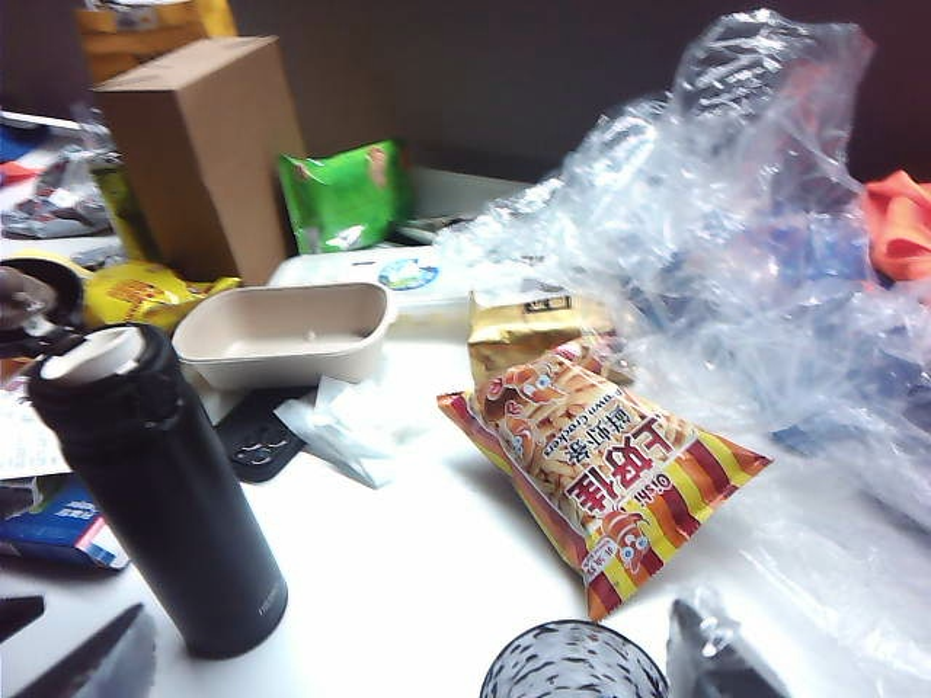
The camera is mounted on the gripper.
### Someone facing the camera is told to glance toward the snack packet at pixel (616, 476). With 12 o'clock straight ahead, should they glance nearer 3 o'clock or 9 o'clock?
9 o'clock

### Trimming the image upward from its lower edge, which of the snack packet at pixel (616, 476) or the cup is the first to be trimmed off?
The cup

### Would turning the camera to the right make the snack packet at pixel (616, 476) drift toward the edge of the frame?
No

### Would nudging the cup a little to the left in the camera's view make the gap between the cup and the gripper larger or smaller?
Smaller

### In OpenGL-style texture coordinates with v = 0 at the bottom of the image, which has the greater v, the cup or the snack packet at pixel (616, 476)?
The snack packet

